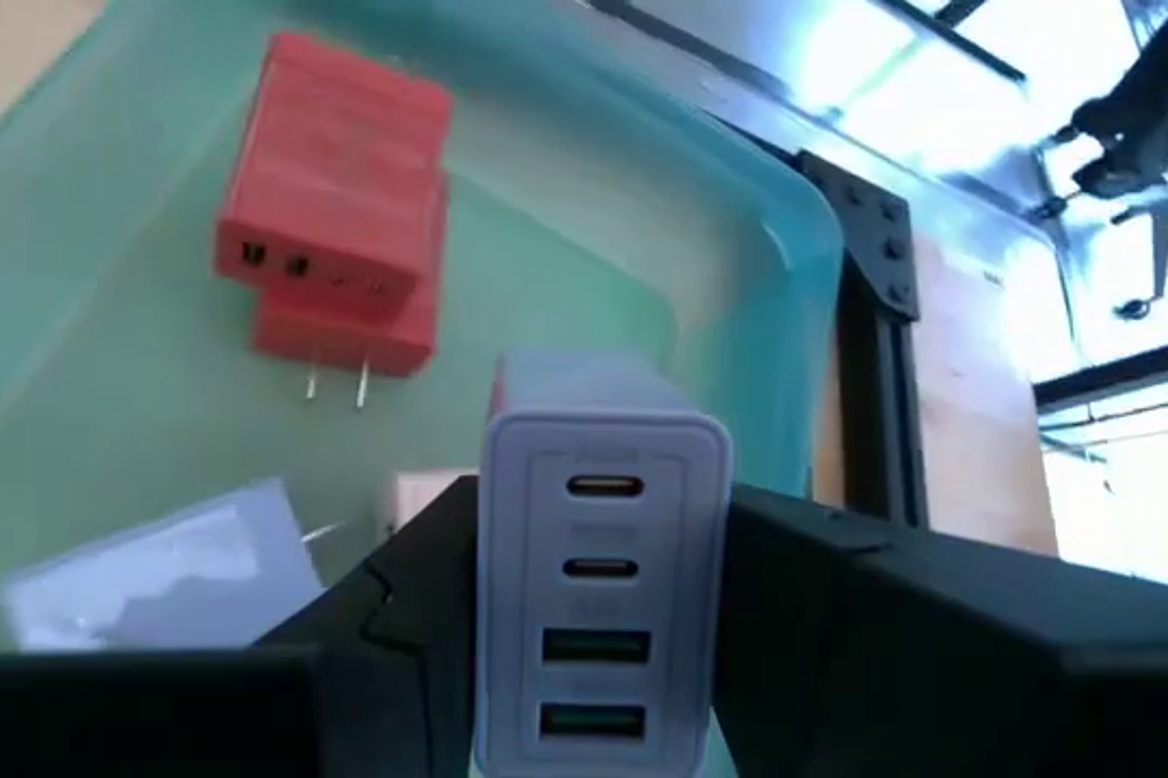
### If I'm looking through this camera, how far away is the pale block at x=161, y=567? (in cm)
14.5cm or so.

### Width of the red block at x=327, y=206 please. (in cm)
I'd estimate 4.3cm.

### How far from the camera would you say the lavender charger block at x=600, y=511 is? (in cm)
That's 8.0cm.

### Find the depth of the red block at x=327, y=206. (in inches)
The camera is 6.3in from the red block at x=327, y=206.

